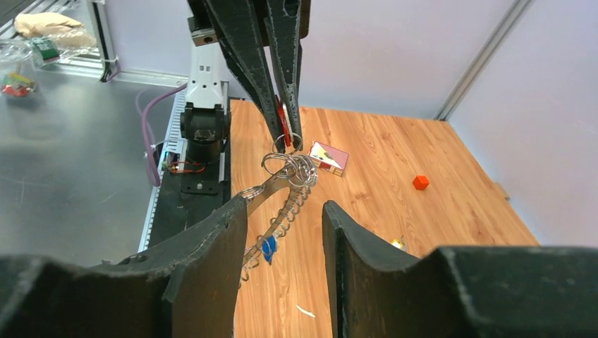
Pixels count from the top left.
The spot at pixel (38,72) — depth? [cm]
The spot at pixel (38,72) sits about 70.3 cm away.
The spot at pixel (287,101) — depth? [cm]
The spot at pixel (287,101) sits about 16.7 cm away.
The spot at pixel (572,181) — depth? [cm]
The spot at pixel (572,181) sits about 65.5 cm away.
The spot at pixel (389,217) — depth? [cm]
The spot at pixel (389,217) sits about 64.9 cm away.
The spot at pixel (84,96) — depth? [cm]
The spot at pixel (84,96) sits about 69.1 cm away.
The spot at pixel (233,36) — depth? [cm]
The spot at pixel (233,36) sits about 14.9 cm away.
